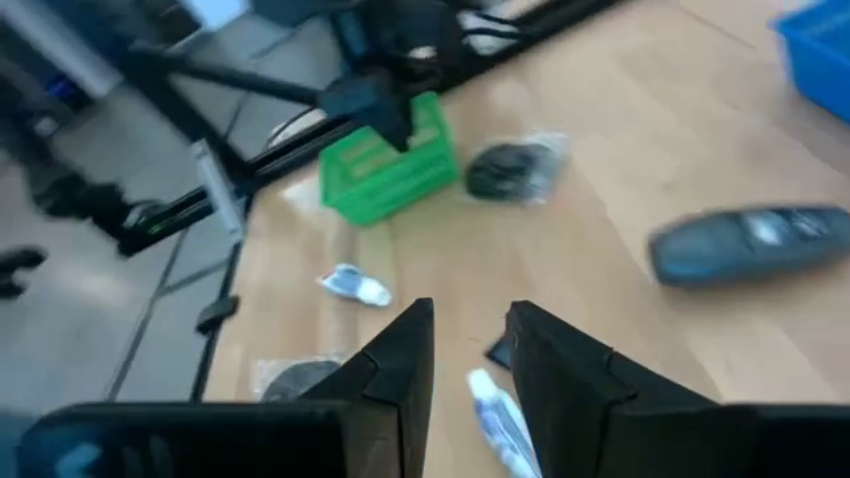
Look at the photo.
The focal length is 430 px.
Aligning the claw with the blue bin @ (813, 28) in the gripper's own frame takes 28 centimeters right and 9 centimeters up.
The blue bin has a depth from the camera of 32 centimeters.
